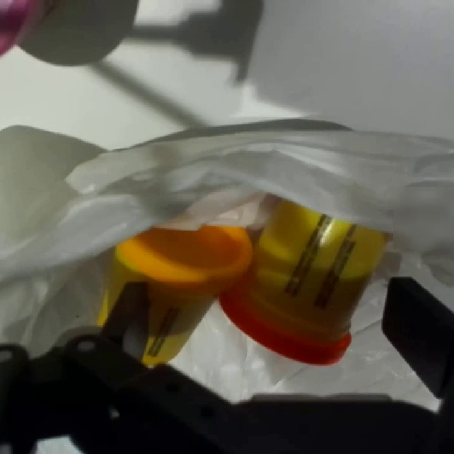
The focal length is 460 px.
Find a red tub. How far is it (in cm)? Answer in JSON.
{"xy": [310, 271], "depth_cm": 14.9}
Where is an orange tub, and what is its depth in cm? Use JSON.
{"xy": [190, 264], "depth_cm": 15.1}
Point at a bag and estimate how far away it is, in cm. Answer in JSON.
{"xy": [291, 157], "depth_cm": 12.7}
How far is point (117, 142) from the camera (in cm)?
17.8
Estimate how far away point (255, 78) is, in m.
0.163
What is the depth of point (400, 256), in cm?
17.9
